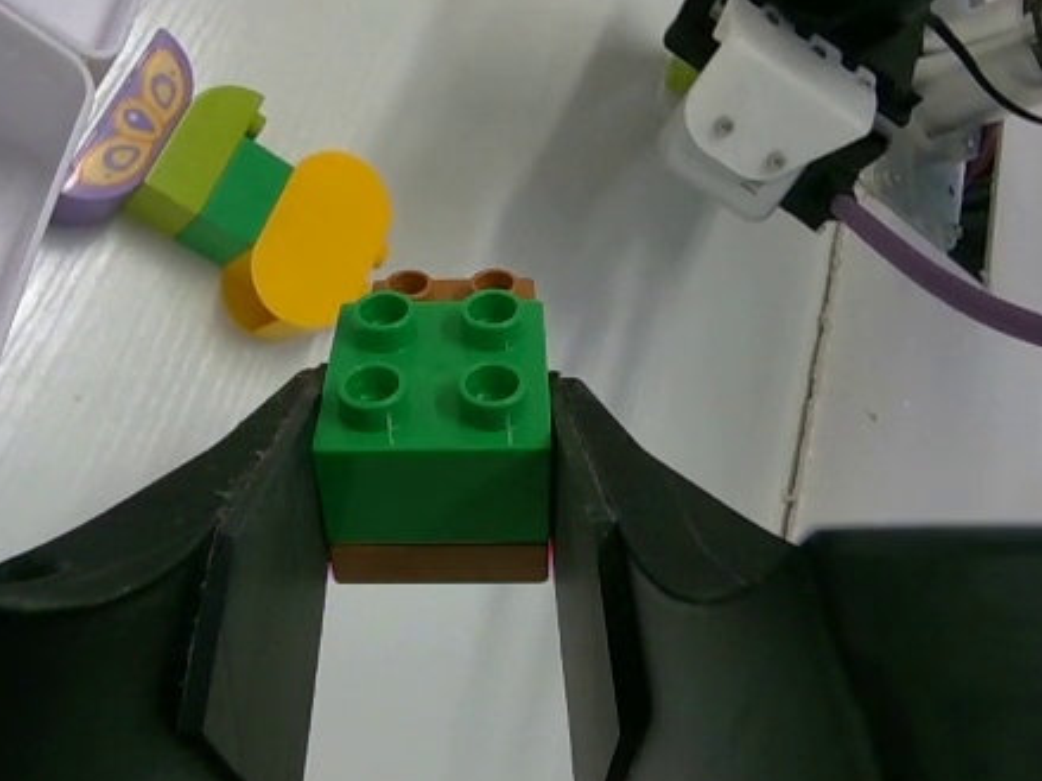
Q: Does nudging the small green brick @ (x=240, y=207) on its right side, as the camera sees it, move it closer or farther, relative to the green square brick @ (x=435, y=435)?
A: Farther.
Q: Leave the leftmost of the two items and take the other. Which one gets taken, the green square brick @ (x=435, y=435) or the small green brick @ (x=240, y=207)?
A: The green square brick.
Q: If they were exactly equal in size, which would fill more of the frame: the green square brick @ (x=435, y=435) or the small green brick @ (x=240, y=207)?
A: The green square brick.
